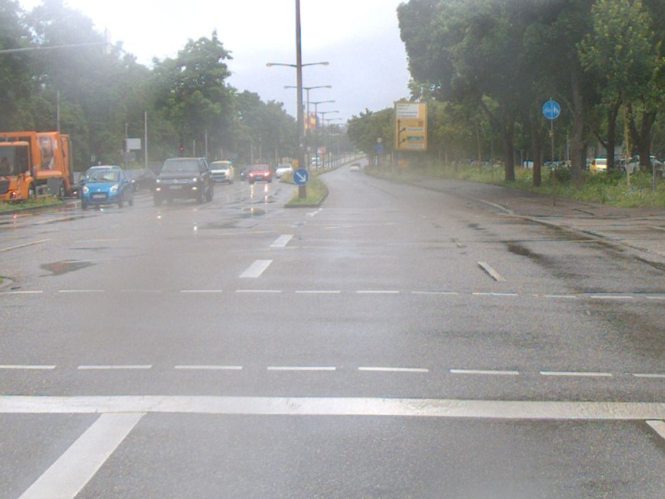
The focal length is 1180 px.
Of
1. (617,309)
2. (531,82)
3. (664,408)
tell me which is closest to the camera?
(664,408)

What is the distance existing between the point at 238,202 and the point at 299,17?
6.58 m

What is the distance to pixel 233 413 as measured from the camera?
744cm

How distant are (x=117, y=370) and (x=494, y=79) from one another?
51.2 meters

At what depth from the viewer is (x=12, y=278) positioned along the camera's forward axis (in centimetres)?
1574

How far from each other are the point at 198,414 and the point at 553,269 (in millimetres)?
10188

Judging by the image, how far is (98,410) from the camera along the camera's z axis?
7.47 metres

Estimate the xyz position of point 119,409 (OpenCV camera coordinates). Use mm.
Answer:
(-1334, 948, 7556)

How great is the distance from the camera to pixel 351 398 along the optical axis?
7.80 meters

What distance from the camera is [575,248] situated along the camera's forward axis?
20.3 meters

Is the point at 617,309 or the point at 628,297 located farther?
the point at 628,297

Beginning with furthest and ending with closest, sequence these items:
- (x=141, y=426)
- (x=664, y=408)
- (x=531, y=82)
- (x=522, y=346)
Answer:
(x=531, y=82)
(x=522, y=346)
(x=664, y=408)
(x=141, y=426)

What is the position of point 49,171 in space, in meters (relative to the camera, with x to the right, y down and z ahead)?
(-13.65, -3.62, 57.60)

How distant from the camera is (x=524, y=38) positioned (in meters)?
46.1

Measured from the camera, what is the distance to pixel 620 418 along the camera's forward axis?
288 inches

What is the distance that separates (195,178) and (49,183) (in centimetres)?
1023

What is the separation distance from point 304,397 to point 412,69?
200 feet

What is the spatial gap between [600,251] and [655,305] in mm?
6584

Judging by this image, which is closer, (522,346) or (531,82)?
(522,346)

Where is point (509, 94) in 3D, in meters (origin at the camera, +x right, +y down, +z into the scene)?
(8.89, -7.40, 58.57)

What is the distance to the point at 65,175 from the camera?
60257mm

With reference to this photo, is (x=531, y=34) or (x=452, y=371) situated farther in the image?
(x=531, y=34)

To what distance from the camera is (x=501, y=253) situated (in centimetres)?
1911
